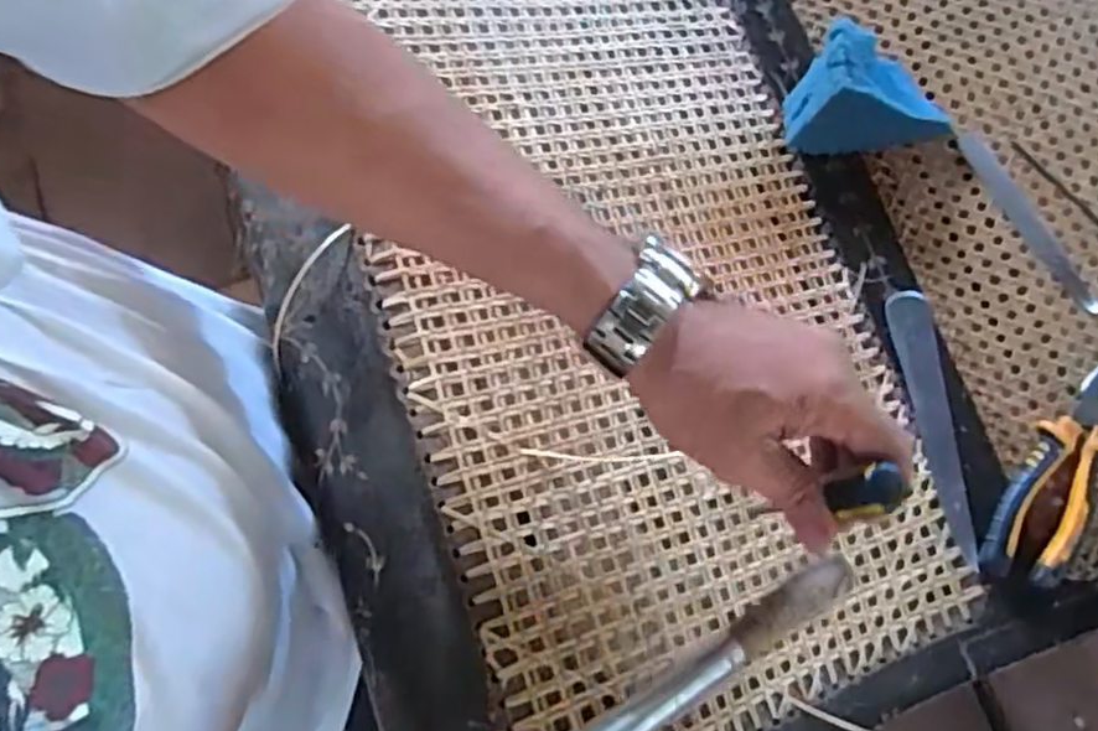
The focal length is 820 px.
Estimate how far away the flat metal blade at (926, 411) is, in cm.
54.7
